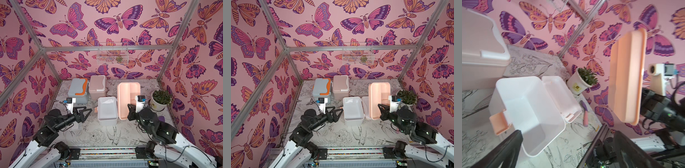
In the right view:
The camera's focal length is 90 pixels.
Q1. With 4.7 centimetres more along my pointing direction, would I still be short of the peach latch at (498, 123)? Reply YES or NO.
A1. YES

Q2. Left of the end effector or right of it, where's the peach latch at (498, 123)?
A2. Left

